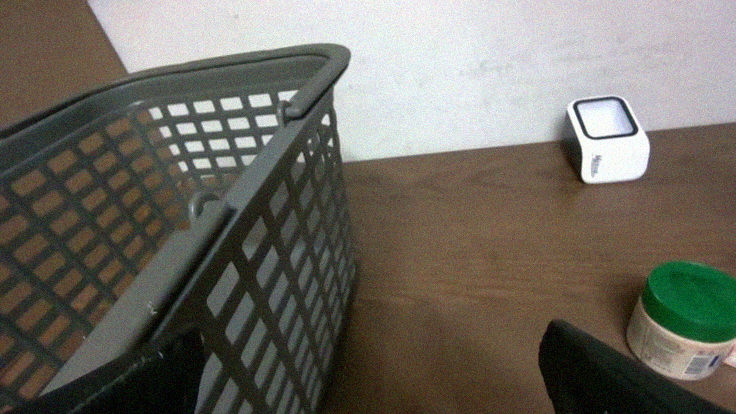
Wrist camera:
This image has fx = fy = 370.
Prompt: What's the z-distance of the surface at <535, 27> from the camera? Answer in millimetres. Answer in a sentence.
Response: The distance between the camera and the surface at <535, 27> comes out to 549 millimeters.

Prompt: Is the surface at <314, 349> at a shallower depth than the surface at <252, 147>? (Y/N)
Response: Y

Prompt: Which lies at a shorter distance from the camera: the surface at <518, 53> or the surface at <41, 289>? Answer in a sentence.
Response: Looking at the surface at <518, 53> and the surface at <41, 289>, what sits nearer the lens is the surface at <41, 289>.

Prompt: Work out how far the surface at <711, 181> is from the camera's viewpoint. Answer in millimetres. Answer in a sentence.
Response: Looking through the camera, the surface at <711, 181> is about 500 millimeters away.

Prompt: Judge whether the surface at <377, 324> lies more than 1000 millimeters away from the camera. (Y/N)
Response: N

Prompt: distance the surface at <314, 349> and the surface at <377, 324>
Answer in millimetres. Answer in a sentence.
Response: The real-world distance between the surface at <314, 349> and the surface at <377, 324> is approximately 126 millimeters.

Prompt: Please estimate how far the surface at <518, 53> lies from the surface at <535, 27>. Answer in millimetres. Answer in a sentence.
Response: The distance from the surface at <518, 53> to the surface at <535, 27> is 42 millimeters.

